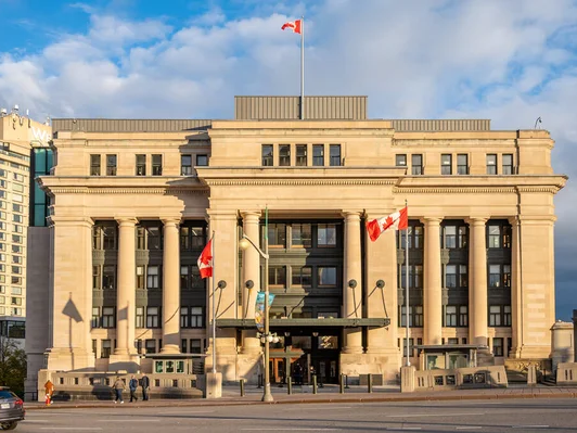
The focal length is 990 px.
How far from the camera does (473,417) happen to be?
3736cm

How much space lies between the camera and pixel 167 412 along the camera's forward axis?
46238 millimetres

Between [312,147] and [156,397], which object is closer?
[156,397]

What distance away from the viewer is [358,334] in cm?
7564

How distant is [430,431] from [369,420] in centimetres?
477

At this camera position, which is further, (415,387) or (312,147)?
(312,147)

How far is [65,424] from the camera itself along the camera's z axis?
39730 mm

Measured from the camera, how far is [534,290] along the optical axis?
79.2m

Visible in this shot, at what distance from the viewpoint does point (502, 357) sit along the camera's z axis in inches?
3139

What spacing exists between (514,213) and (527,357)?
38.0ft

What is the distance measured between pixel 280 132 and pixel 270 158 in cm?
221

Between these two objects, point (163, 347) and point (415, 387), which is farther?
point (163, 347)

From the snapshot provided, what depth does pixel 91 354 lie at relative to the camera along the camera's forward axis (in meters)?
79.7

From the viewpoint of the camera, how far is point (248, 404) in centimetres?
5221

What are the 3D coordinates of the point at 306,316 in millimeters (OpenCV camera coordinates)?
(1444, 8054, 79691)

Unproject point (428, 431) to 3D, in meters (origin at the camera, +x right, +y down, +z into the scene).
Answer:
(4.69, 7.16, 32.95)

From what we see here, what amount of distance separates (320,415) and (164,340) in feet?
129

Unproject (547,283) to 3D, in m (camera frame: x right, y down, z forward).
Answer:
(20.75, 5.39, 79.23)

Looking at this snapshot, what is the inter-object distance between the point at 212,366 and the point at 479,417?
1540 inches

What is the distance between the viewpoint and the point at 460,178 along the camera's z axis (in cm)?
7972

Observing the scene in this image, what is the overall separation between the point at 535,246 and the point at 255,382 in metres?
25.0
